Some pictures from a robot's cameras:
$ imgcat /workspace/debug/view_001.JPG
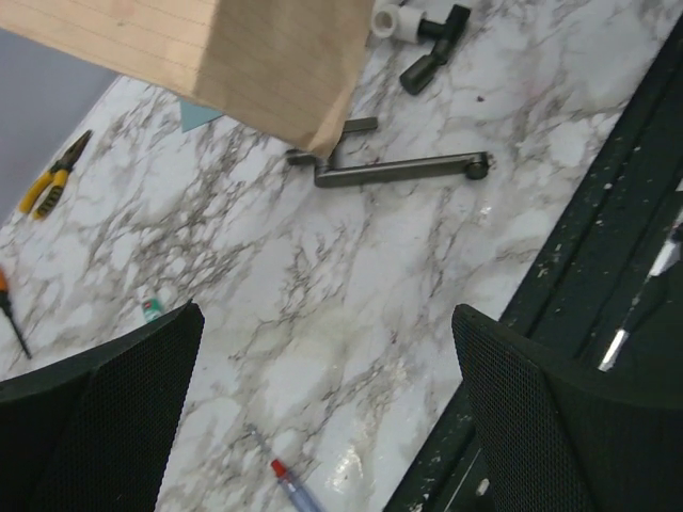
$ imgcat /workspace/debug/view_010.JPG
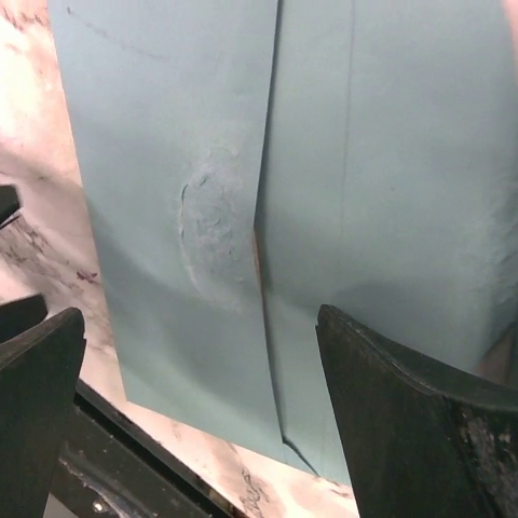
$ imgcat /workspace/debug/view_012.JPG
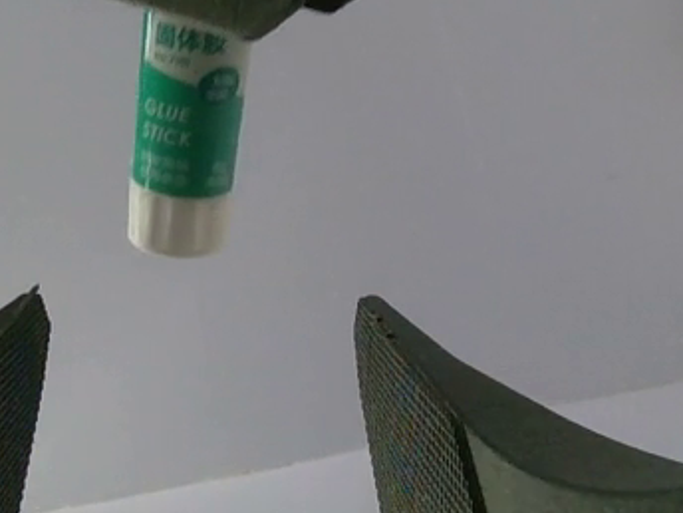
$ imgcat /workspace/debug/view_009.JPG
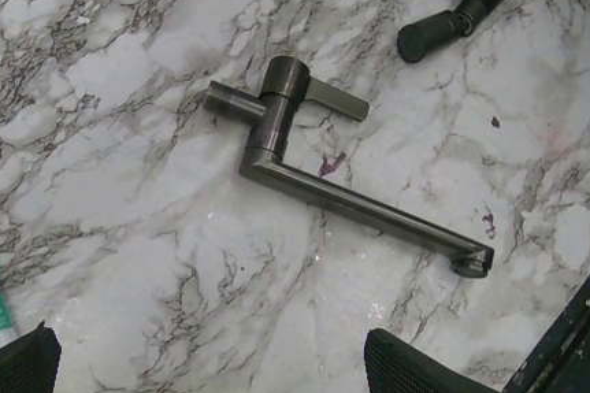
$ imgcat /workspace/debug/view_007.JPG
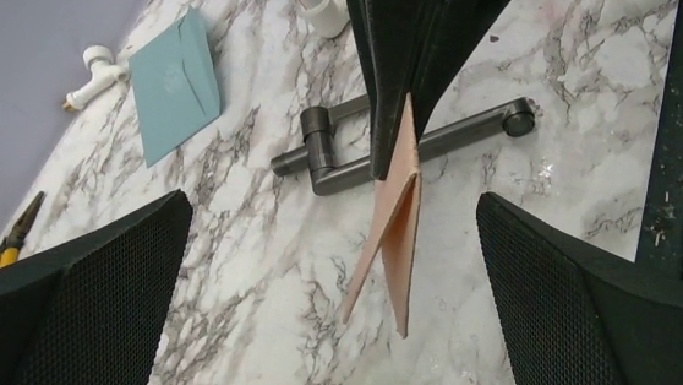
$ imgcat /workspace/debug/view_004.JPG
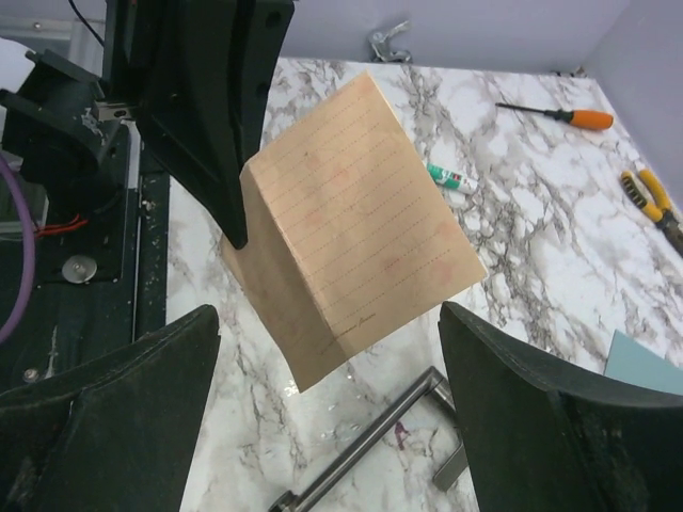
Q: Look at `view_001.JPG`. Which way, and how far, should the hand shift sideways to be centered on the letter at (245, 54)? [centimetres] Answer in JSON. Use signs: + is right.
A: {"right_cm": -3.0}
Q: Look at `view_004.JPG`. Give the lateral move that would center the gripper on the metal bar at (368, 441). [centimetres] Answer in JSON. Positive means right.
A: {"right_cm": 2.7}
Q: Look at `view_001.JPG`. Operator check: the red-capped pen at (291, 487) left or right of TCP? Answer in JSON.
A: {"value": "left"}
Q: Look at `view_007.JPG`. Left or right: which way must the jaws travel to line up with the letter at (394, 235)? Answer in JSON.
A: {"value": "right"}
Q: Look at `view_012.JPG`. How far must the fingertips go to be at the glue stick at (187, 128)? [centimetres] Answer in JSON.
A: {"value_cm": 3.7}
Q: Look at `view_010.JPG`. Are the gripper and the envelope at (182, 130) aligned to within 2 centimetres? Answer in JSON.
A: {"value": false}
